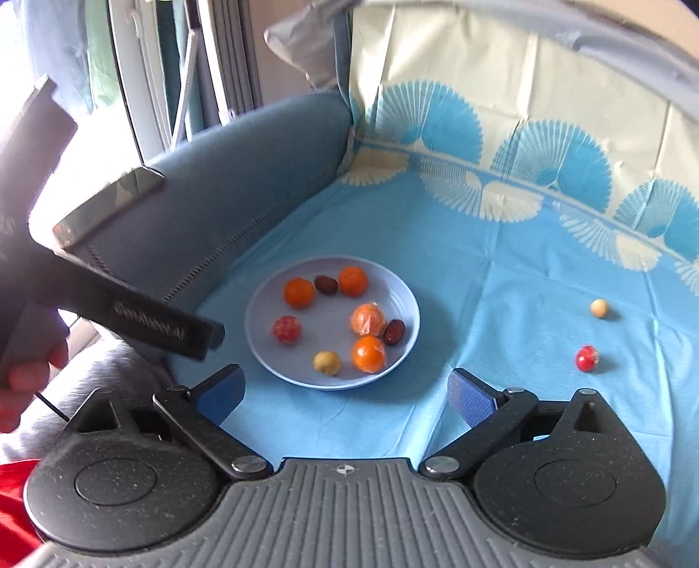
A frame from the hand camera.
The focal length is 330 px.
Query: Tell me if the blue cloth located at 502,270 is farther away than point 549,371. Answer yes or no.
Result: yes
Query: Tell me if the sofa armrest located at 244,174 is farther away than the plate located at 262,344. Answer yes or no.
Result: yes
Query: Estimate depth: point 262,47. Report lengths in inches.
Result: Its depth is about 33.4 in.
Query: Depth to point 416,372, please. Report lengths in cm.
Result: I'd estimate 33.9 cm.
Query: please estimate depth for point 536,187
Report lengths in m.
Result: About 0.581 m.
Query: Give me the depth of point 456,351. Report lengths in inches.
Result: Looks like 14.1 in.
